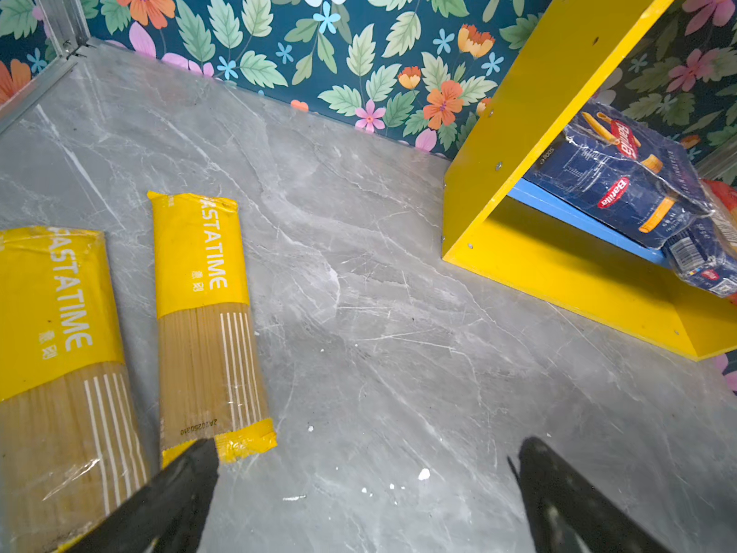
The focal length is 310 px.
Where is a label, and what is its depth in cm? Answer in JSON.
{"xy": [43, 283], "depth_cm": 25.2}
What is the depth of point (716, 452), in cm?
45.1
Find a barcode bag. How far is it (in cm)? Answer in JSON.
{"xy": [214, 404], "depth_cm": 24.9}
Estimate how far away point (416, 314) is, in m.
0.399
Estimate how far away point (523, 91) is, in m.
0.382
